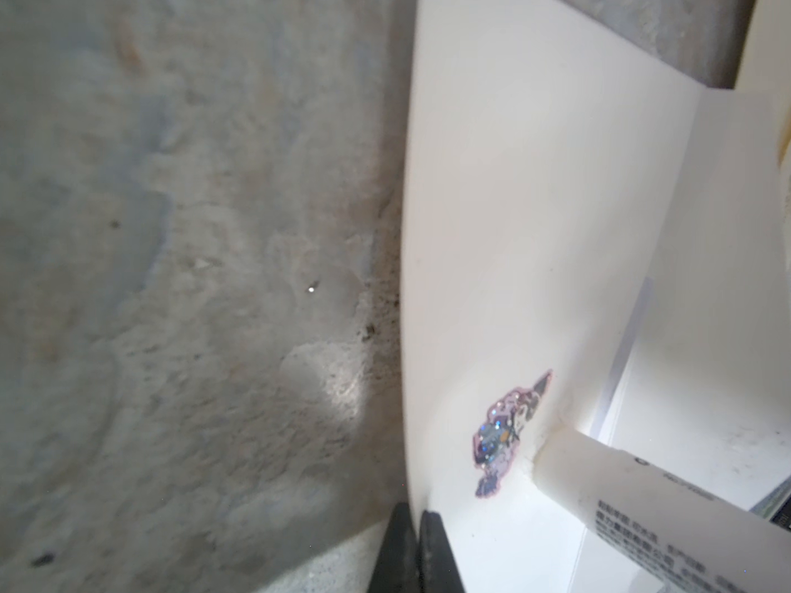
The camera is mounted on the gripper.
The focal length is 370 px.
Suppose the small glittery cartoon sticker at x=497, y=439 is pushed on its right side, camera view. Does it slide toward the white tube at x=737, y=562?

no

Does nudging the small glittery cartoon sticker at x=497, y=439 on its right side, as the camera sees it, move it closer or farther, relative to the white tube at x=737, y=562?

farther

